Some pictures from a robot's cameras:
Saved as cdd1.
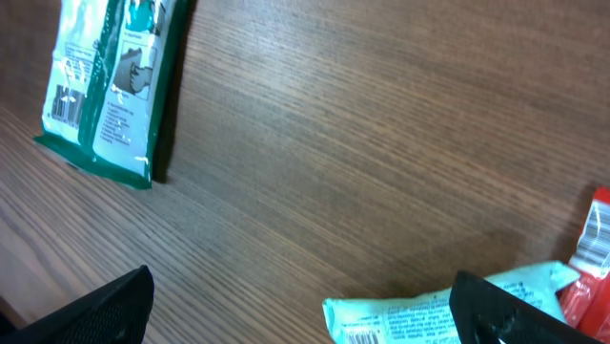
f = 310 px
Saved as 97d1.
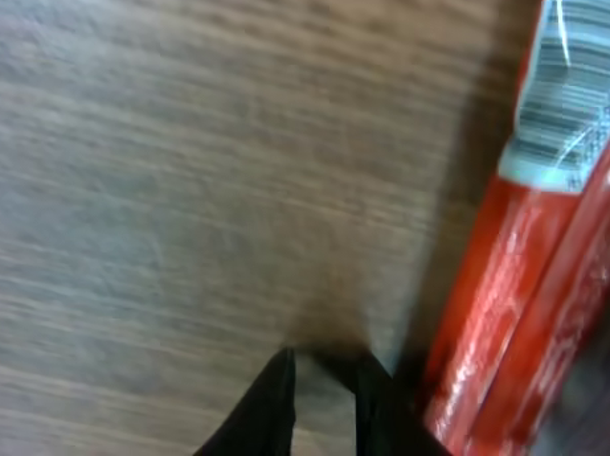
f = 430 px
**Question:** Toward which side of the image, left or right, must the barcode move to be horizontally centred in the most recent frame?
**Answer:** left

